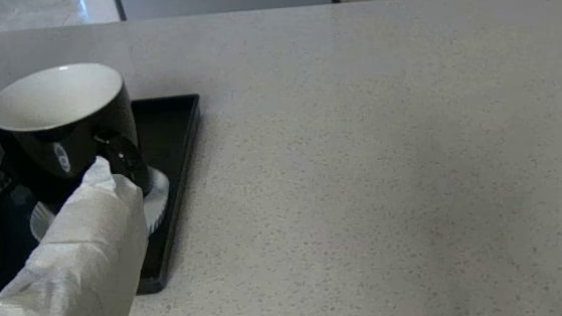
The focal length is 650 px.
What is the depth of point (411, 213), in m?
0.464
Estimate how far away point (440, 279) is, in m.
0.414
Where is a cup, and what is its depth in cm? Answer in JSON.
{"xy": [78, 134], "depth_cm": 40.2}
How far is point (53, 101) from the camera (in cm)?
44.9
